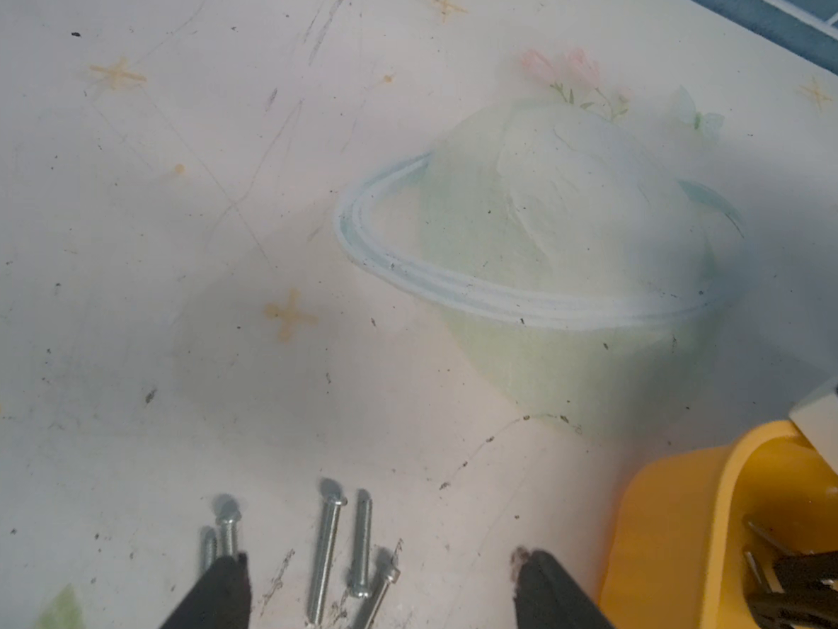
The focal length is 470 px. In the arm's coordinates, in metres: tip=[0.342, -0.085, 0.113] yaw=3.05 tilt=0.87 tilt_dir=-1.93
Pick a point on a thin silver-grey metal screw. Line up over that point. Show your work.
Thin silver-grey metal screw: pixel (333, 497)
Going straight down, the gripper lands at: (302, 520)
Gap right in the picture ≈ 0.011 m
Gap up in the picture ≈ 0.008 m
Picture right, in the arm's axes = (cos(yaw), sin(yaw)) = (cos(3.05), sin(3.05)) = (-0.996, 0.091)
Picture up, in the arm's axes = (-sin(yaw), cos(yaw)) = (-0.091, -0.996)
Move = gap right × picture right + gap up × picture up = 0.011 × (-0.996, 0.091) + 0.008 × (-0.091, -0.996) = (-0.012, -0.007) m
New position = tip + move = (0.342, -0.085) + (-0.012, -0.007) = (0.330, -0.092) m
Distance to move = √((-0.012)² + (-0.007)²) = 0.014 m
Already lined up (within 0.02 m)? 0.014 < 0.02, so yes
